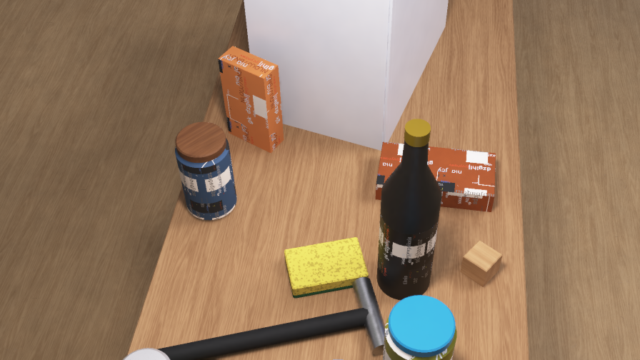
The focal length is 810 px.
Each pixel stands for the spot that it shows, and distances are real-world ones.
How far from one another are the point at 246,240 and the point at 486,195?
0.365 metres

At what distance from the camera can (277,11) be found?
1.206 m

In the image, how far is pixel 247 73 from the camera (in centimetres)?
122.9

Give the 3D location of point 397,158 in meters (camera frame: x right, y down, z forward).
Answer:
(0.121, -0.033, 1.270)

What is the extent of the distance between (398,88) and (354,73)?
0.107 m

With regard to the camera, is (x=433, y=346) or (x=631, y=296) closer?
(x=433, y=346)

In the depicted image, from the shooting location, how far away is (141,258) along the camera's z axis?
77.63 inches

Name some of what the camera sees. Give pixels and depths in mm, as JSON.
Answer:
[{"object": "jar", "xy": [420, 330], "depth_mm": 955}, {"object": "hammer", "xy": [294, 330], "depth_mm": 1082}, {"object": "sponge", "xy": [324, 267], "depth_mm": 1148}]

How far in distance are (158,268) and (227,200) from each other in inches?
5.65

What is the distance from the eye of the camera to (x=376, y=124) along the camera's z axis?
1296mm

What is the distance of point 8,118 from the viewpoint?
2312 mm

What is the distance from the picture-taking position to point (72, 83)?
94.81 inches

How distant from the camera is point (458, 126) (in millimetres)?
1369

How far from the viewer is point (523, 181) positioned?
2114 millimetres

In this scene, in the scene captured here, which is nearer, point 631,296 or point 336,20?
point 336,20

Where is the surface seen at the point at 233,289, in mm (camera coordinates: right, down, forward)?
(-124, 156, 1156)

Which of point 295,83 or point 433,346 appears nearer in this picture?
point 433,346

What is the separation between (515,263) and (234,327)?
0.414 metres
